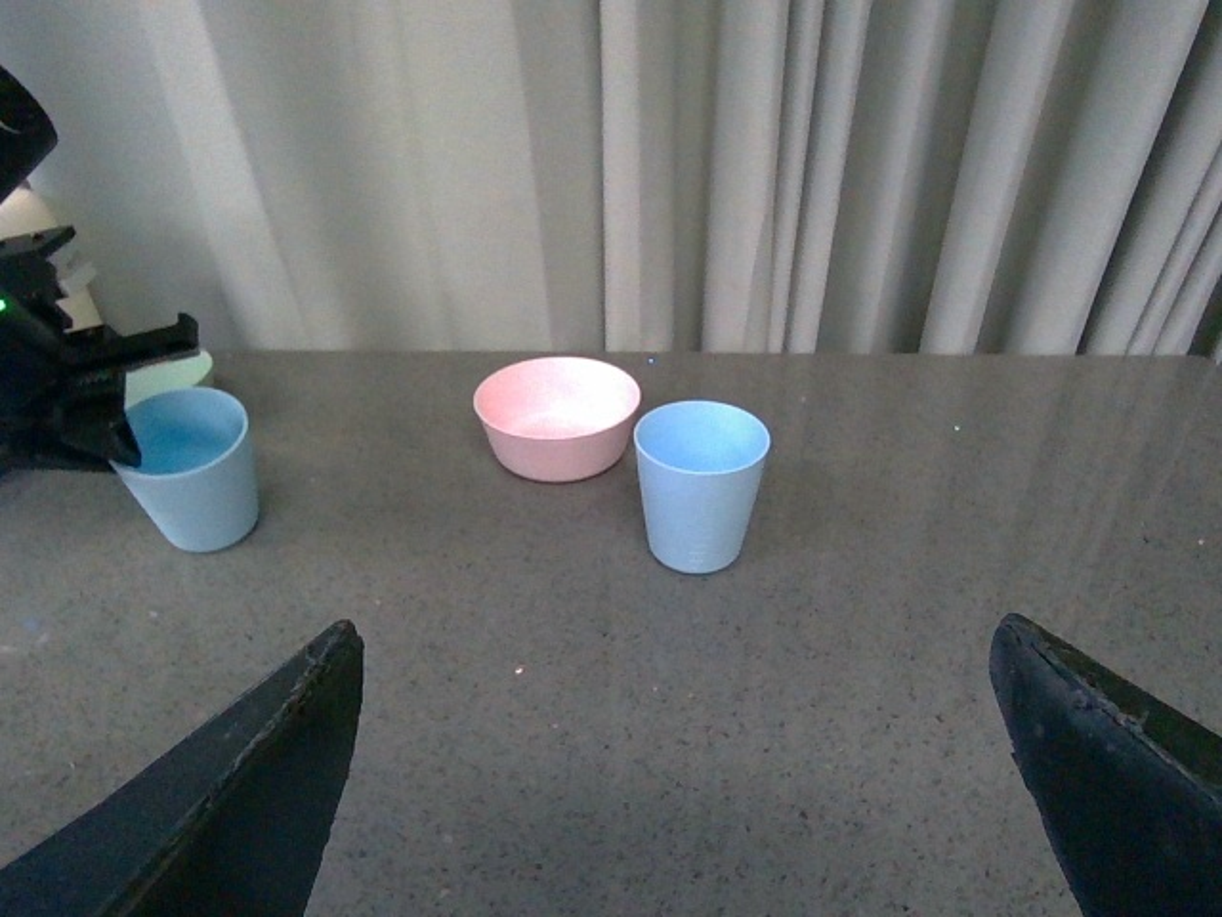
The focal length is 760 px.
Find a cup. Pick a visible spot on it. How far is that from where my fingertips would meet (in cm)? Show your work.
Where the fingertips would meet: at (671, 638), depth: about 10.0 cm
Cup: at (701, 449), depth: about 47.6 cm
Forward = object depth - fingertip depth = 47.6 - 10.0 = 37.6 cm
Right of the fingertips: about 4.8 cm
Down from the fingertips: about -3.3 cm
Straight-line distance = sqrt(forward^2 + right^2 + down^2) = sqrt(37.6^2 + 4.8^2 + (-3.3)^2) = 38.0 cm
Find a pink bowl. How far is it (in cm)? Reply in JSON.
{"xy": [554, 411], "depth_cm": 60.6}
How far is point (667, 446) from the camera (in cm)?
46.8
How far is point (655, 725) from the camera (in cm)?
36.8
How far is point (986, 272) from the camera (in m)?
0.661
